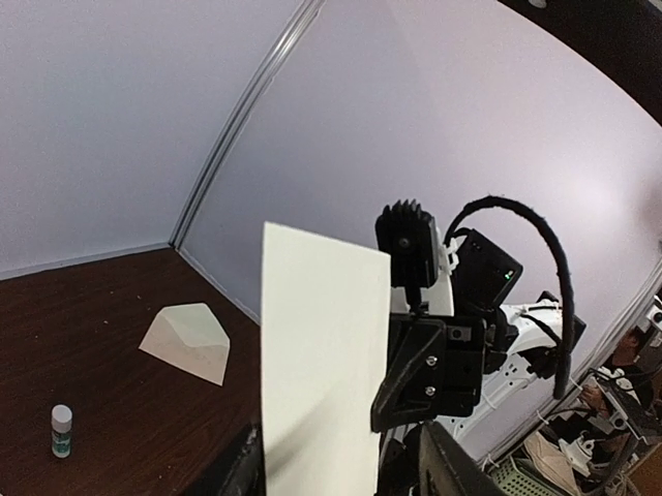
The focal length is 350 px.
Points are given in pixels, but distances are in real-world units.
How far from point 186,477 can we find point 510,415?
700 mm

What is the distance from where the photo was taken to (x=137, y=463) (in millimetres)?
347

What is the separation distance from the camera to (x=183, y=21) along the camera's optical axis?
0.48 metres

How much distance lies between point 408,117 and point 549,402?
726 mm

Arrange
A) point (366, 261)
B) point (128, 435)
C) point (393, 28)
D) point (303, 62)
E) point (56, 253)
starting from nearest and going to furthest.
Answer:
point (366, 261) < point (128, 435) < point (56, 253) < point (393, 28) < point (303, 62)

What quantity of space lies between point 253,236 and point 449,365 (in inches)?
26.99

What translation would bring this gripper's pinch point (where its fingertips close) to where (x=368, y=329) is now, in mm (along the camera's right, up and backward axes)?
(11, 23, -52)

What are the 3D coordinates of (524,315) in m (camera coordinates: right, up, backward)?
(0.232, -0.072, -0.393)

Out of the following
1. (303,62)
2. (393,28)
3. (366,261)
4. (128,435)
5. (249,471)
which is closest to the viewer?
(249,471)

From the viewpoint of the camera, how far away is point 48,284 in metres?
0.47

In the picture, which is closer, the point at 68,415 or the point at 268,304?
the point at 268,304

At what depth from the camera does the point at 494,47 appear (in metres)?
0.61

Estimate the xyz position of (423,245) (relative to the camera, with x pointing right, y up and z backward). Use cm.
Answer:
(5.0, 0.8, -20.4)

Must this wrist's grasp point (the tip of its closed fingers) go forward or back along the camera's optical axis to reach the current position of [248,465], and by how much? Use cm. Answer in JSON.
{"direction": "back", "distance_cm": 2.0}

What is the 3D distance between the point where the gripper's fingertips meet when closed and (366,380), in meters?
0.05

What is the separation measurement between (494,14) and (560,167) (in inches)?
14.69

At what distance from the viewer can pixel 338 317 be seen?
115 mm

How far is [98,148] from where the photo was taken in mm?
502

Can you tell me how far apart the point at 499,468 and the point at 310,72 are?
41.91 inches

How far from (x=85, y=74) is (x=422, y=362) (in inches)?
23.42

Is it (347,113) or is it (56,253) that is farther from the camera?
(347,113)

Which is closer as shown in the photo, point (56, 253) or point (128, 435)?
point (128, 435)

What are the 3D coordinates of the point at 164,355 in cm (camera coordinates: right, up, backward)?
(-30.5, -17.0, -54.0)

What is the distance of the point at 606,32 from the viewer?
1553 millimetres

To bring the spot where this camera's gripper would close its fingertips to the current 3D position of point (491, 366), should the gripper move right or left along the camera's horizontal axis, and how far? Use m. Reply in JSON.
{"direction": "right", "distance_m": 0.152}

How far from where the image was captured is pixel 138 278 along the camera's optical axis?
2.161ft

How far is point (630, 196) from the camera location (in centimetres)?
56.8
